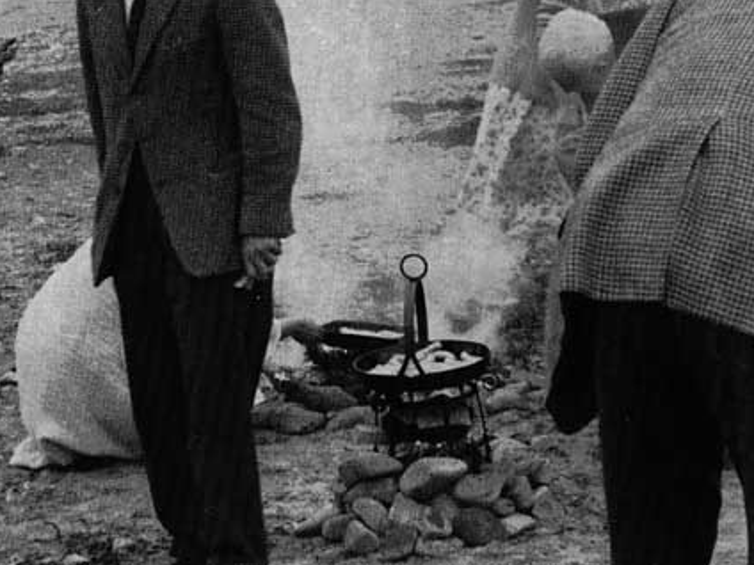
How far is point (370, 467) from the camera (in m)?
4.74
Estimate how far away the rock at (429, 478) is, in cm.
462.5
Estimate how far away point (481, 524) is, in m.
4.52
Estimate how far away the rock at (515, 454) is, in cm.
509.8
